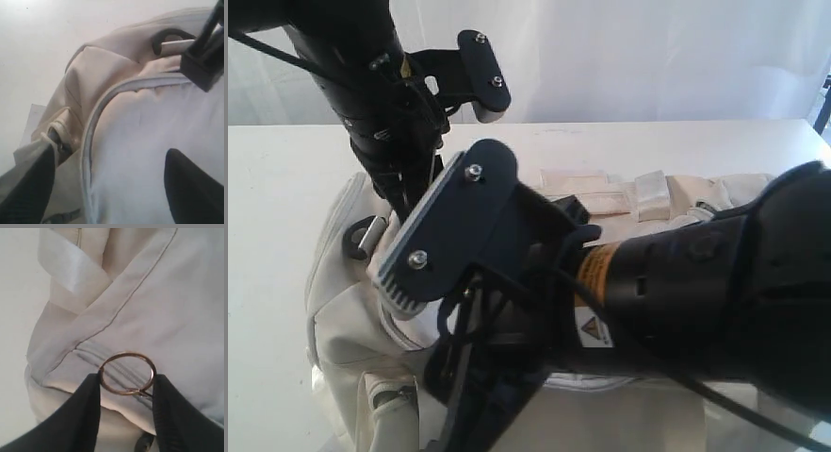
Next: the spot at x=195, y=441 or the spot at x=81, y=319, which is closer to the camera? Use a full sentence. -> In the comparison between the spot at x=195, y=441 and the spot at x=81, y=319, the closer to the camera is the spot at x=195, y=441.
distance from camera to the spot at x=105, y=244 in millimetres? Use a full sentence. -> Seen from the camera, the spot at x=105, y=244 lies at a depth of 229mm.
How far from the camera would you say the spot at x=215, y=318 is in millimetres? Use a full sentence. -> The spot at x=215, y=318 sits 193mm from the camera.
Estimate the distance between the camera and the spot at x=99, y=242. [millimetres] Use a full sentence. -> The spot at x=99, y=242 has a depth from the camera of 227mm.
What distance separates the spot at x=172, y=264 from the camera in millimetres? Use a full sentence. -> The spot at x=172, y=264 appears at a camera distance of 200mm.
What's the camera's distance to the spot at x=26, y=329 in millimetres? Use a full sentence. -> The distance from the camera to the spot at x=26, y=329 is 405mm.
